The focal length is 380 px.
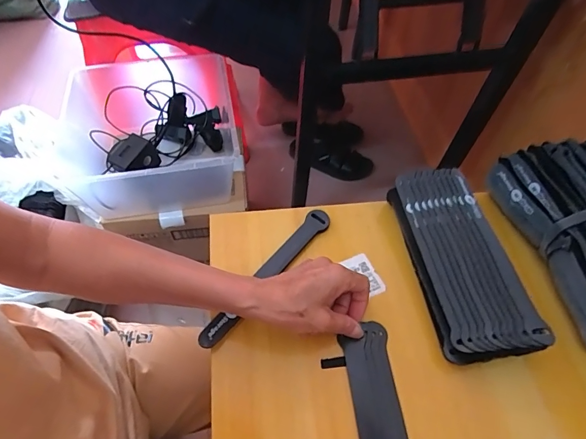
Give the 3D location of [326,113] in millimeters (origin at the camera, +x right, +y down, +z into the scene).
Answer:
(96, -313, 1115)

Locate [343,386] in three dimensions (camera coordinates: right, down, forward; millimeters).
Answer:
(48, 160, 363)

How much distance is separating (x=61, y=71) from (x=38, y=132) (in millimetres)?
1076

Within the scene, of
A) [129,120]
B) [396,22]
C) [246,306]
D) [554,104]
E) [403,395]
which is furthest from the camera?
[396,22]

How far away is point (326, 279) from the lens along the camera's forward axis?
0.339 metres

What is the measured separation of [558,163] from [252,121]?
93.8cm

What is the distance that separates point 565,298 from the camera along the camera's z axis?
0.380 metres

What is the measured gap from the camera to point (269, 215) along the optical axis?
453mm

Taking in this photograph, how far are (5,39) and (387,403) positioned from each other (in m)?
2.023

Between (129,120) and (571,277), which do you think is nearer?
(571,277)

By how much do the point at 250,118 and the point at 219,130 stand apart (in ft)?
1.389

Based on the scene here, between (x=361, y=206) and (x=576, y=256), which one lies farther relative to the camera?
(x=361, y=206)

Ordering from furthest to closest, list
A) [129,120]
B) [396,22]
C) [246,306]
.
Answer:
1. [396,22]
2. [129,120]
3. [246,306]

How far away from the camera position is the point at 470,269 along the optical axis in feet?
1.275

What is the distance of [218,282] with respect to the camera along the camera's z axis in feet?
1.073

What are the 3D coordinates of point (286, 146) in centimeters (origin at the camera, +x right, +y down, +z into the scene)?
(-2.4, -23.4, 120.1)

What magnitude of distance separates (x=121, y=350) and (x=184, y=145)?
18.89 inches

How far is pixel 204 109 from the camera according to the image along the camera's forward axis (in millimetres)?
833

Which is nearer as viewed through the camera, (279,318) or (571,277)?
(279,318)

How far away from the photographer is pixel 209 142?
80.6cm

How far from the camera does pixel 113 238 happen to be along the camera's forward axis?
0.332 m

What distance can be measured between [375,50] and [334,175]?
0.597m

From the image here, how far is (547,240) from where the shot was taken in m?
0.393
